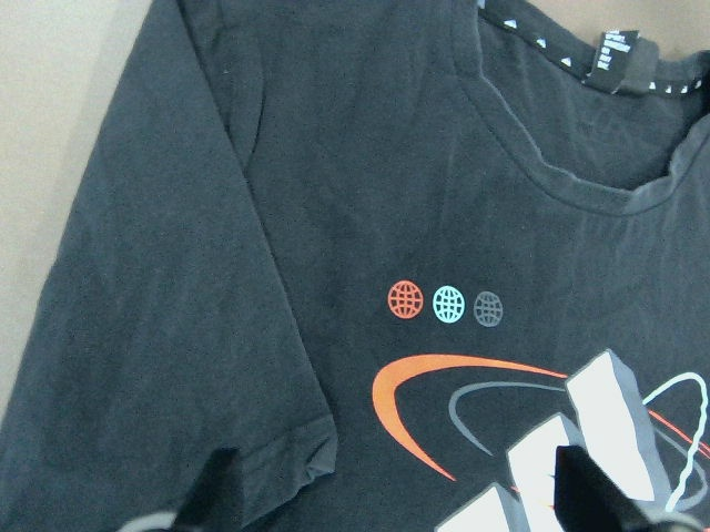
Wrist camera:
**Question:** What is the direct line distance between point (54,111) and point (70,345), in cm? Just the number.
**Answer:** 9.4

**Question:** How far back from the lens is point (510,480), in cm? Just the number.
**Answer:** 24.0

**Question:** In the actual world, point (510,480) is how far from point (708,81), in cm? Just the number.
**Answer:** 26.8

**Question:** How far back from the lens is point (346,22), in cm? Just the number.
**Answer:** 26.8

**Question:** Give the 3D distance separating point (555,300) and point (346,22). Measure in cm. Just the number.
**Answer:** 18.0

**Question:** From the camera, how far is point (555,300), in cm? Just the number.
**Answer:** 26.5

